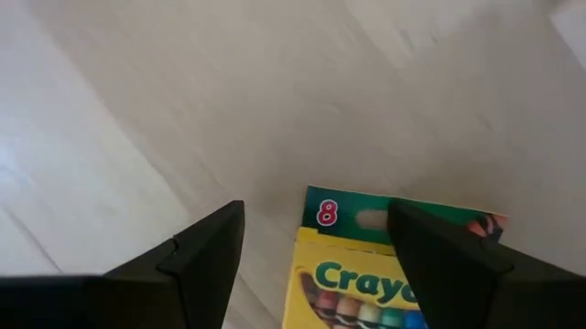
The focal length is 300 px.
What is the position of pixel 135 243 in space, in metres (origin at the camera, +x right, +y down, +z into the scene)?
(-0.062, 0.032, 0.118)

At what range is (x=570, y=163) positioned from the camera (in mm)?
95

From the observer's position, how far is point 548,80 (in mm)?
93

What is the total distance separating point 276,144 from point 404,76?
0.159 feet

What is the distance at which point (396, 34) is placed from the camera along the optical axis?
0.10m

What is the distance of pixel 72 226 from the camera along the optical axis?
0.394 ft

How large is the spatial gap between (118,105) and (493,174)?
135 mm

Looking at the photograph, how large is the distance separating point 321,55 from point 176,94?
54mm

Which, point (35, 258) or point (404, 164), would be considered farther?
point (35, 258)

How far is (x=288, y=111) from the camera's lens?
103 mm

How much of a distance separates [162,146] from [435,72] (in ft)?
0.32

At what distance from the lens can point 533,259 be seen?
6.4 cm

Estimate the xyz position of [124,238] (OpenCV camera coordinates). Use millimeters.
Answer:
(-67, 30, 118)

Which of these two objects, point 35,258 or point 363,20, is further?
point 35,258

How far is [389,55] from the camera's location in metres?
0.10

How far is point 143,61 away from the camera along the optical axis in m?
0.11

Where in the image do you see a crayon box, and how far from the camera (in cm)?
(394, 265), 10.2 cm
